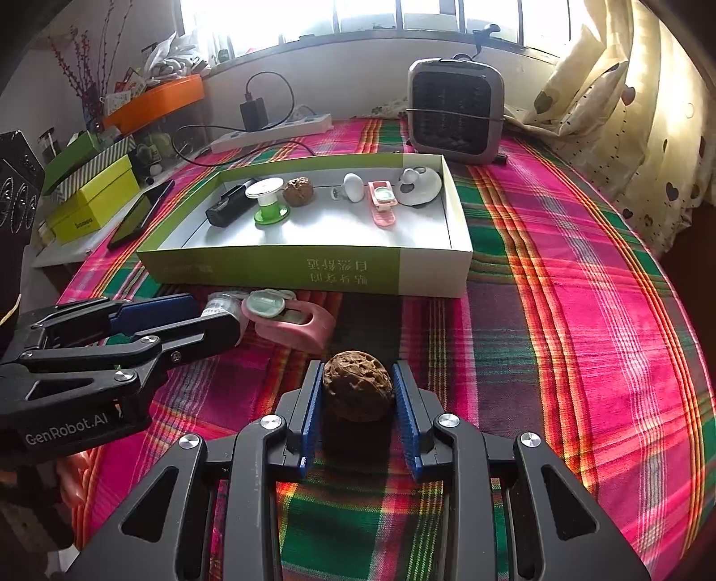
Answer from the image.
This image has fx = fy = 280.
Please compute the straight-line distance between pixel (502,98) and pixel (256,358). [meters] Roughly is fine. ~0.34 meters
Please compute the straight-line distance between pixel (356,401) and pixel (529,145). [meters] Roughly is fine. ~0.53 meters
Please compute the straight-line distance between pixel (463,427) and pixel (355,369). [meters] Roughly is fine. ~0.05 meters
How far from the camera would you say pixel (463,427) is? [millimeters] ~73 millimeters
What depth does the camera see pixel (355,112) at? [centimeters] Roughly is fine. ~52 centimeters
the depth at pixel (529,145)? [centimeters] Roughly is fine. ~37 centimeters
